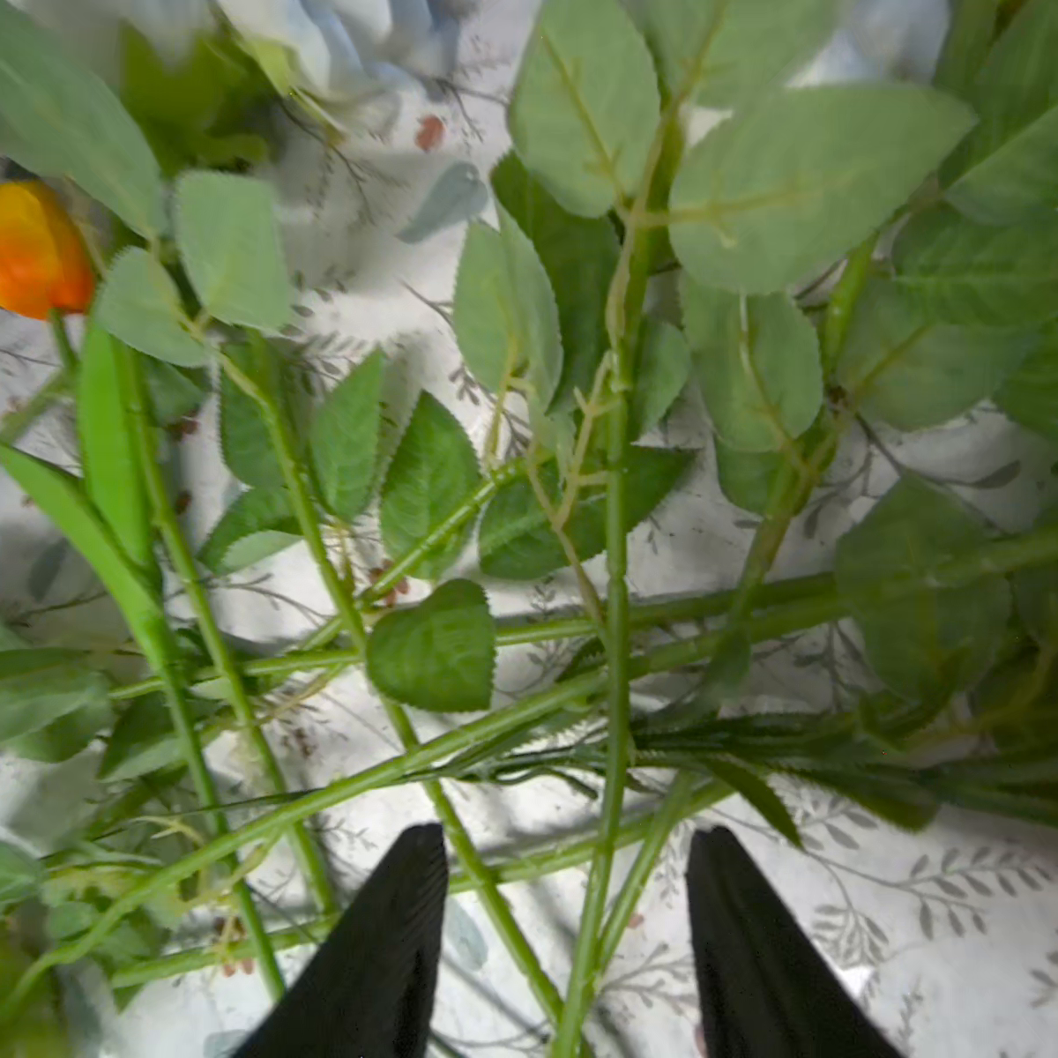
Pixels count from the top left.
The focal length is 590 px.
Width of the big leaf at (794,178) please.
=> Just about 3 centimeters.
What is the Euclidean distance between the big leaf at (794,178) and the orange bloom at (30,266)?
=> approx 24 centimeters
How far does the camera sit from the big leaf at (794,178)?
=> About 10 centimeters.
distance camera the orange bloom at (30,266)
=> Roughly 20 centimeters.
